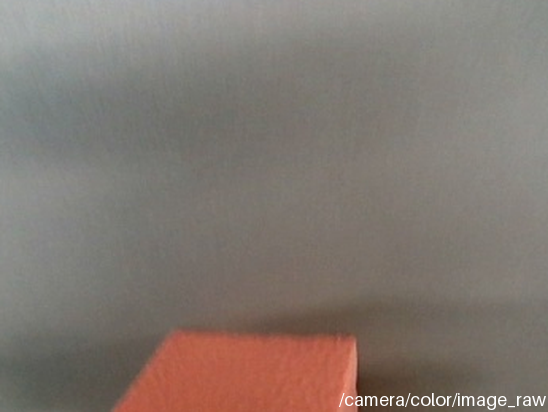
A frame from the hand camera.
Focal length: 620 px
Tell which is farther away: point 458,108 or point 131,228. point 131,228
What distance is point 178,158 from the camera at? 17.6 cm
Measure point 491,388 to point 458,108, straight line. 8.2 cm
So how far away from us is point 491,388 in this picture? 17.5 cm
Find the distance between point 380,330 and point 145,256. 7.5 cm
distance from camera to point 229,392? 16.5 cm
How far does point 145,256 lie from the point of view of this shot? 19.0 cm
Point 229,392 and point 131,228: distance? 5.9 cm
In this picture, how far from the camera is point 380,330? 17.8 cm
